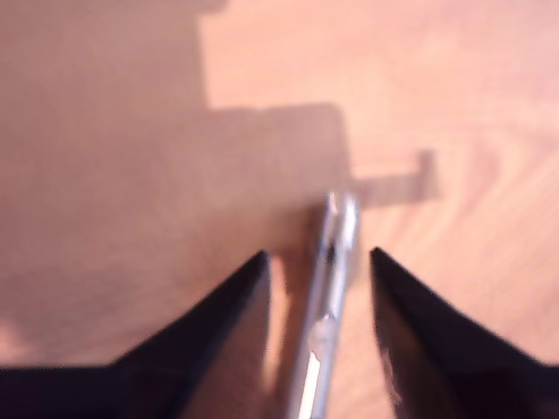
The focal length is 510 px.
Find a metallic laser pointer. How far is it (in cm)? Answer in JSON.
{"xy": [335, 248], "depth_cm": 18.4}
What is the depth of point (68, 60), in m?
0.177
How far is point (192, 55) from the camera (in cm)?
18.6
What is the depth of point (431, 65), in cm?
20.5
